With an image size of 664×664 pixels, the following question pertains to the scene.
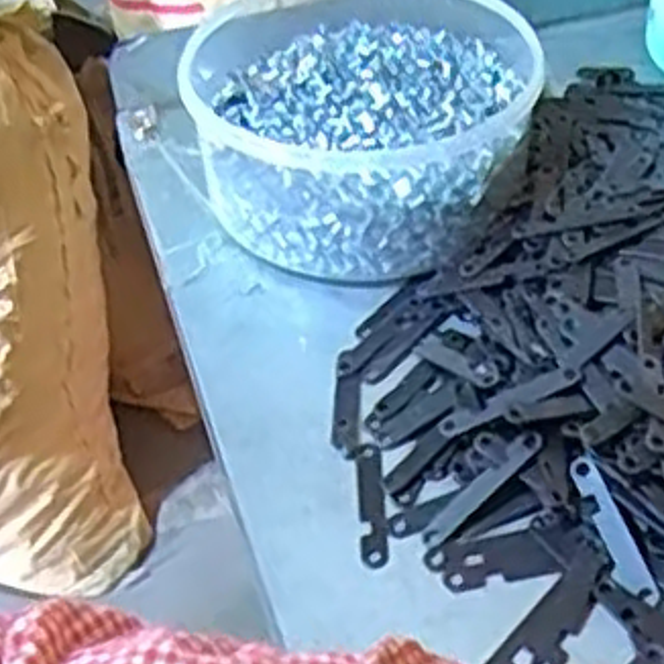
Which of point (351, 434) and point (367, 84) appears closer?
point (351, 434)

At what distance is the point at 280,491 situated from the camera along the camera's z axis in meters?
0.41

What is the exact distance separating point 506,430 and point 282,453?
8.1 cm

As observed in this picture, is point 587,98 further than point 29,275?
No

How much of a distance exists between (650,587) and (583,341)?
3.58 inches

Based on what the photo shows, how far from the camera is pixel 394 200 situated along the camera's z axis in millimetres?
475

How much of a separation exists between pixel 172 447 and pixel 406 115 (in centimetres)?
109.7

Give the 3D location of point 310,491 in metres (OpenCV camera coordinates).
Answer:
(-0.007, 0.055, 0.416)

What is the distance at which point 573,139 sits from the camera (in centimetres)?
54.6

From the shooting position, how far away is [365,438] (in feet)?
1.42

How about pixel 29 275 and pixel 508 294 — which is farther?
pixel 29 275

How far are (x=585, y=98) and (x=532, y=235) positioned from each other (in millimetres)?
143

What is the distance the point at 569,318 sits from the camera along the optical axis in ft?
1.42

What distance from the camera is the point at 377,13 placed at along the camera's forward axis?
57.1cm

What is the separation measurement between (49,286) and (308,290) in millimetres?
803

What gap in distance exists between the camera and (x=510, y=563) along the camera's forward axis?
1.276ft

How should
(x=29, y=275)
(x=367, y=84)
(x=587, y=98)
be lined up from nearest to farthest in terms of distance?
1. (x=367, y=84)
2. (x=587, y=98)
3. (x=29, y=275)

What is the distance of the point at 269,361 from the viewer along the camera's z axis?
0.47 meters

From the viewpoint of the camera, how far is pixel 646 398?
39.4 cm

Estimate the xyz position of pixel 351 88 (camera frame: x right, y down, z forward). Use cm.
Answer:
(0.8, -10.7, 52.1)

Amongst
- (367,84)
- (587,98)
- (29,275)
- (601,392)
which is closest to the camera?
(601,392)

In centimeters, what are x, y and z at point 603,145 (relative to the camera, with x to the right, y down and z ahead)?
(12.3, -8.4, 53.4)

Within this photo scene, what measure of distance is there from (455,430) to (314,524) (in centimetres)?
5.8
